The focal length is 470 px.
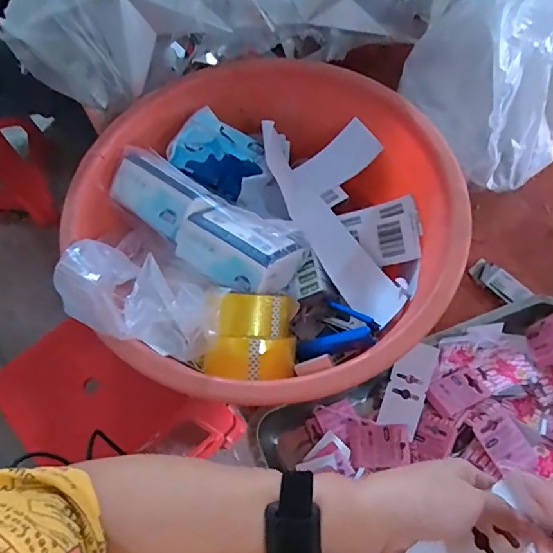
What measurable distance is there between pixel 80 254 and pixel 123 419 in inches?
20.86

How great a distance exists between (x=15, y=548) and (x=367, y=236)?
19.24 inches

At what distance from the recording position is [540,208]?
0.728 metres

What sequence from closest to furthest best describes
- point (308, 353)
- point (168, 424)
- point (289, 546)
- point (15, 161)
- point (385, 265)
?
point (289, 546) → point (308, 353) → point (385, 265) → point (168, 424) → point (15, 161)

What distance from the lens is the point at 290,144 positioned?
700 mm

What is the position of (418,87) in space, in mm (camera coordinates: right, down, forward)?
(210, -279, 691)

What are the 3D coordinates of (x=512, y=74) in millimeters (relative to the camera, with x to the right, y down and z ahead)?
(276, -236, 547)

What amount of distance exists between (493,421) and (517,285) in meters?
0.213

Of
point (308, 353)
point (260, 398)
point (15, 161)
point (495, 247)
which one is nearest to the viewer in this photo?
point (260, 398)

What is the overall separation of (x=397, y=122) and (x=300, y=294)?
256 mm

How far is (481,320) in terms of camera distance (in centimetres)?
59.0

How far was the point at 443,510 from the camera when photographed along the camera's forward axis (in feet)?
1.027

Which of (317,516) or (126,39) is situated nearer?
(317,516)

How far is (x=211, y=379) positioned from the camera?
1.443ft

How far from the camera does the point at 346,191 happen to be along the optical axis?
654 mm

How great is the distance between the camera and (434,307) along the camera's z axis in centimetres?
46.3

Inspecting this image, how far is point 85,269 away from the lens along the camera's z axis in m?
0.436

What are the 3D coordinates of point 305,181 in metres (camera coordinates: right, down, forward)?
(0.040, -0.129, 0.638)

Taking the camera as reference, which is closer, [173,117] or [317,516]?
[317,516]

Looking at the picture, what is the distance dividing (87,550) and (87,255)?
10.53 inches

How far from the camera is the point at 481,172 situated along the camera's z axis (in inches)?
25.16

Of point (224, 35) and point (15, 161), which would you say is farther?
point (15, 161)

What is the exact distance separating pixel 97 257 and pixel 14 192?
1.350m
